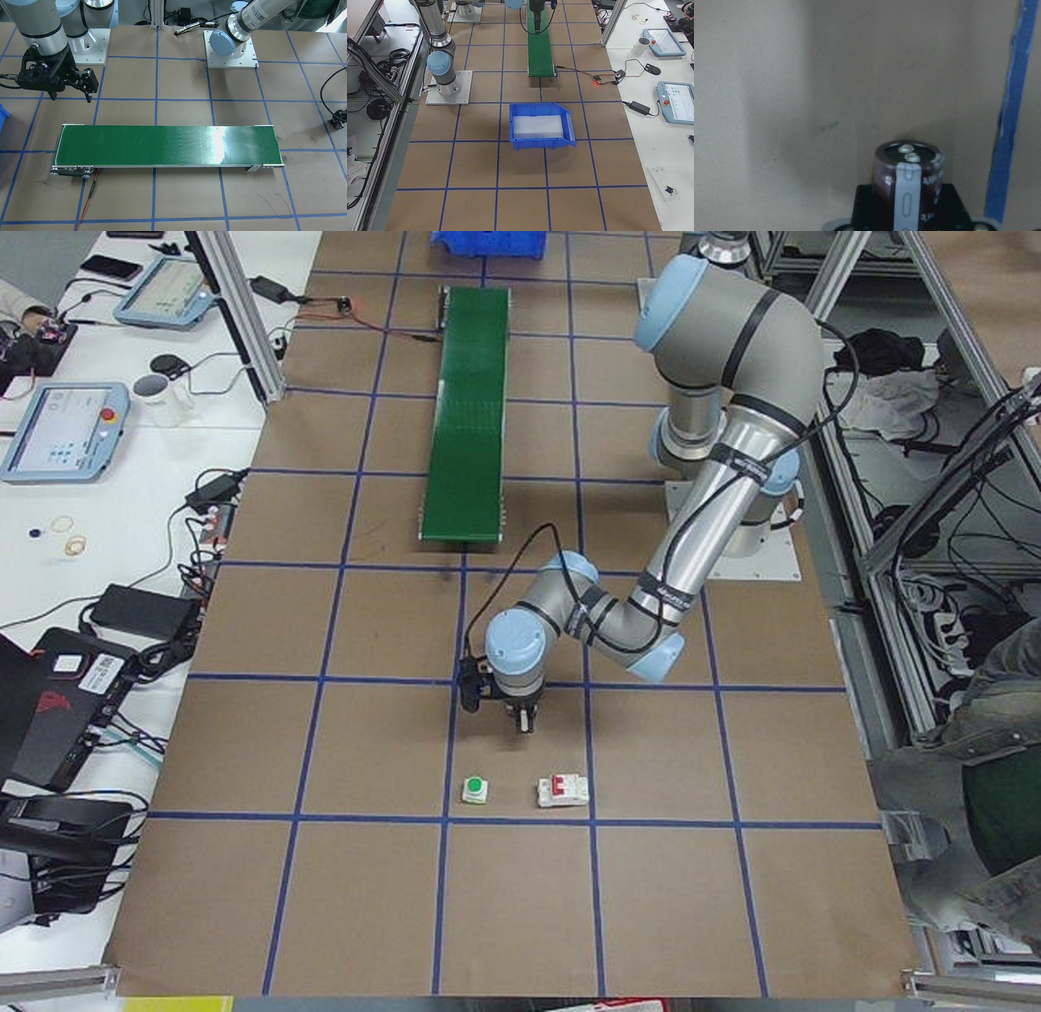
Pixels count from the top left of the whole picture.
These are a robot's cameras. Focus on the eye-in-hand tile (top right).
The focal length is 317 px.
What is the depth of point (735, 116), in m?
0.145
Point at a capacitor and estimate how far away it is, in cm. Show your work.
Position in the image: (906, 188)
Endpoints: (873, 195), (938, 199)
Size in pixels = sqrt((938 - 873)^2 + (199 - 195)^2) = 65 px
True size: about 2.7 cm
Depth = focal length * true size / size in pixels = 317 * 2.7 / 65 = 13.2 cm
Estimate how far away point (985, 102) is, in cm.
15.0
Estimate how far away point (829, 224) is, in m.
0.156
